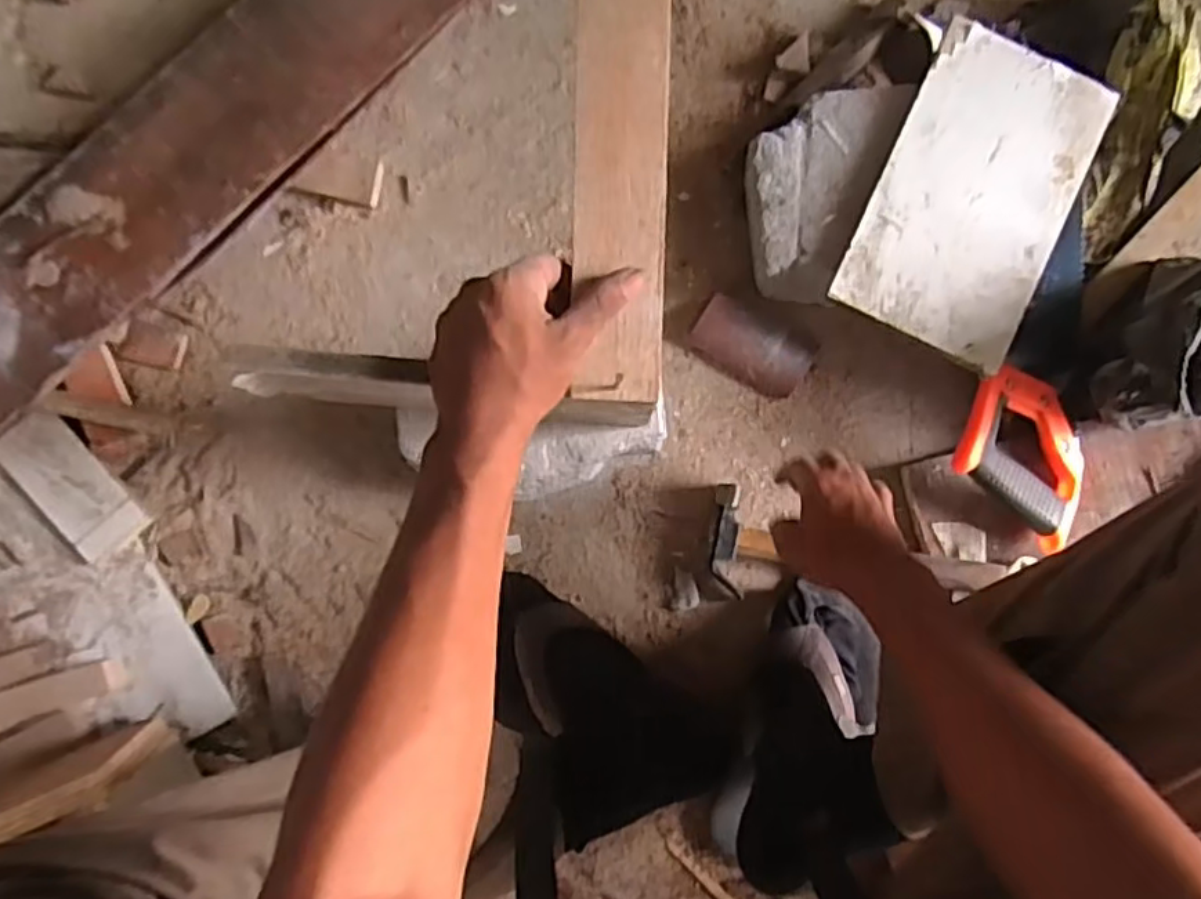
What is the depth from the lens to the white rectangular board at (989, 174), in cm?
65.1
